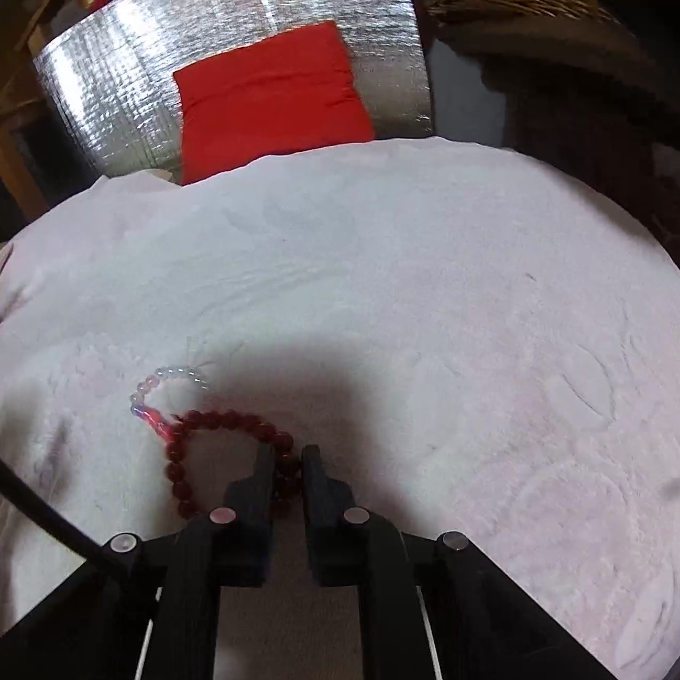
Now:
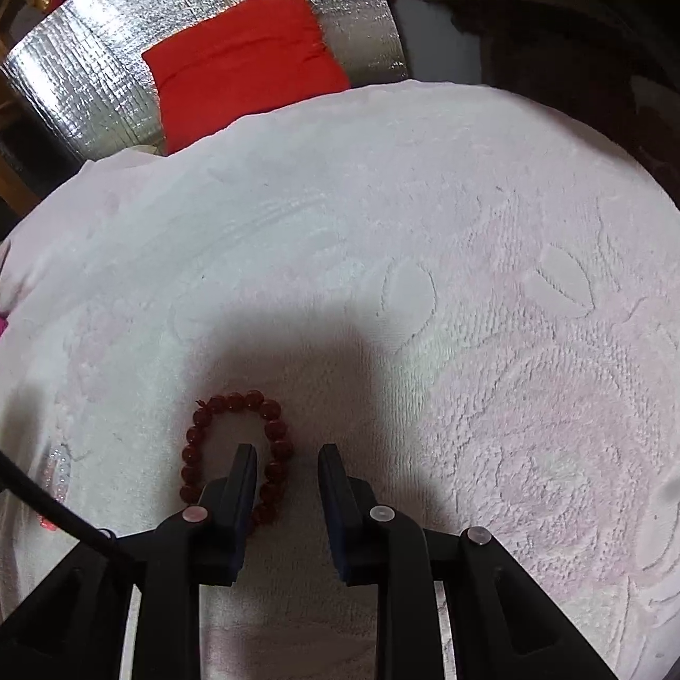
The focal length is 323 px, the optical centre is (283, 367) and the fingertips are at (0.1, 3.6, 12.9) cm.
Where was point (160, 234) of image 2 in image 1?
[165, 275]
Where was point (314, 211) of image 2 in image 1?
[334, 281]
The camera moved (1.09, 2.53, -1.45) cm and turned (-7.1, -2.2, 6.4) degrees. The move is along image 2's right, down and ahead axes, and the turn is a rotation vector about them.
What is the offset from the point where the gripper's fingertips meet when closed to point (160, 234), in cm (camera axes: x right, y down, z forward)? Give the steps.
Match in image 1: (165, 275)
Lens distortion: too large to triangulate
Depth ≈ 27.3 cm
Right of the camera ≈ -11.7 cm
Down from the camera ≈ -12.7 cm
From the fingertips = (right, down, depth) - fingertips = (-11.7, -12.7, 27.3) - (0.1, 3.6, 12.9) = (-11.8, -16.3, 14.4) cm
Between the fingers? no
